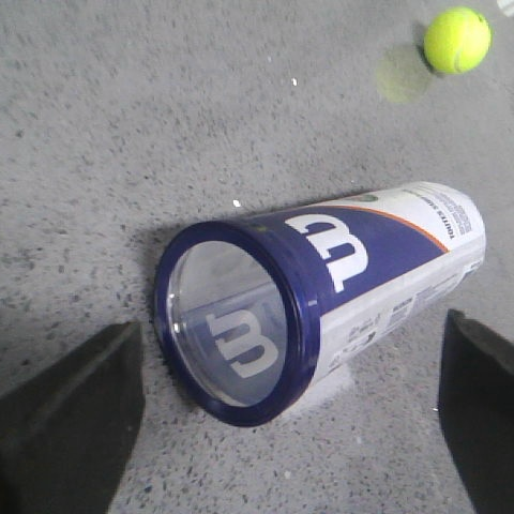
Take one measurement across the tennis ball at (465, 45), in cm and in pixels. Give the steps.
Physical size: about 6.5 cm
Edges: (428, 27), (485, 55)
Size in pixels = sqrt((485 - 428)^2 + (55 - 27)^2) = 64 px
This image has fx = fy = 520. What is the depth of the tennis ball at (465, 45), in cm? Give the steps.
Distance = focal length * physical size / size in pixels = 520 * 6.5 / 64 = 52.8 cm
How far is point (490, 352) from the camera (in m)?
0.090
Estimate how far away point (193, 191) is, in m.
0.259
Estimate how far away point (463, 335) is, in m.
0.098
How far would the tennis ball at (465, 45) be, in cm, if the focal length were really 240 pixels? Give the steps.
Distance = focal length * physical size / size in pixels = 240 * 6.5 / 64 = 24.4 cm
